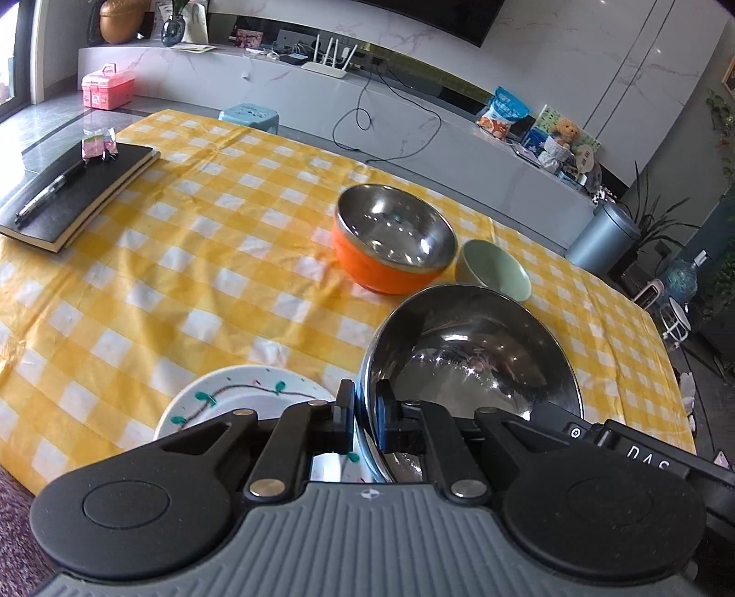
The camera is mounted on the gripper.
Depth comparison between the yellow checked tablecloth at pixel (183, 275) and the white plate at pixel (238, 391): which is farther?
The yellow checked tablecloth.

The blue stool at pixel (251, 117) — depth (cm)?
103.4 cm.

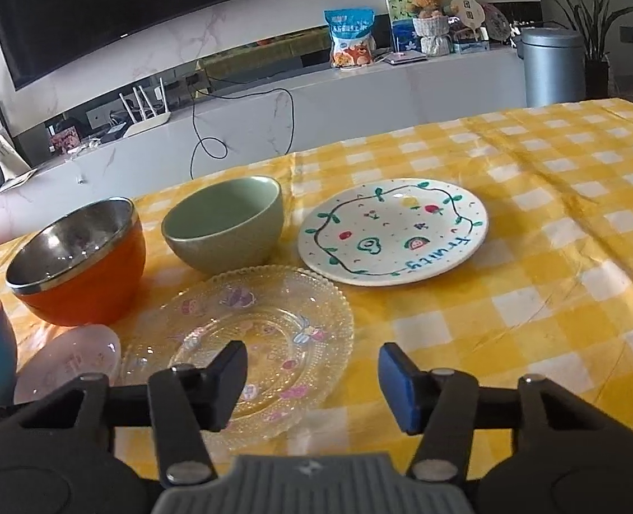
Depth comparison between the painted plate at pixel (392, 229) and the white TV bench at pixel (320, 93): which is farther?
The white TV bench.

The grey bin at pixel (552, 64) — depth (cm)?
112.0 cm.

